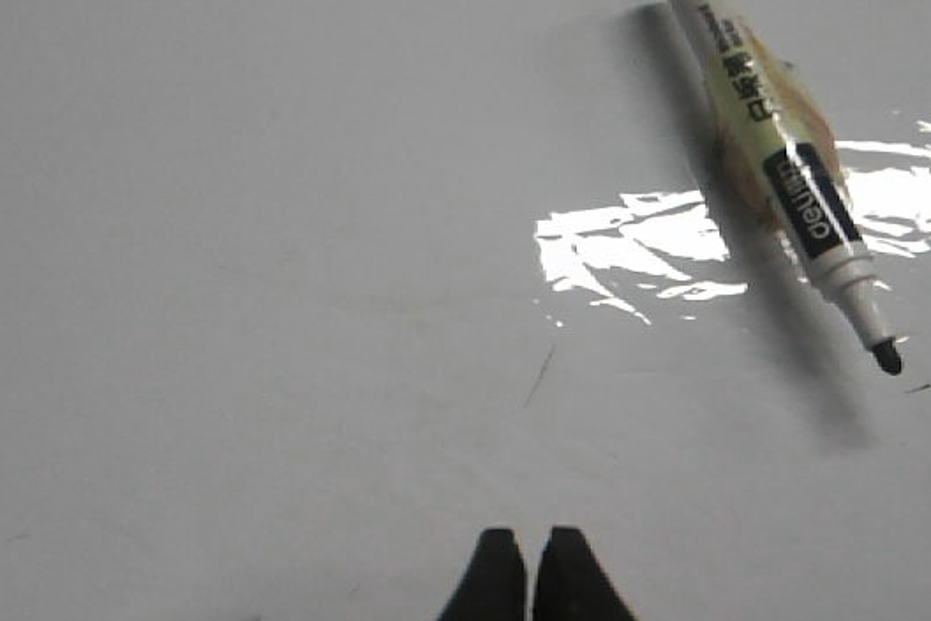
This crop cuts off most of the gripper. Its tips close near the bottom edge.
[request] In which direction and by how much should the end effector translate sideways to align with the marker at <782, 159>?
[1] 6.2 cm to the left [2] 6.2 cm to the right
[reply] 2
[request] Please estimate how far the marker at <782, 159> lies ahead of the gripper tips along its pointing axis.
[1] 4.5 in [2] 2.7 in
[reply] 1
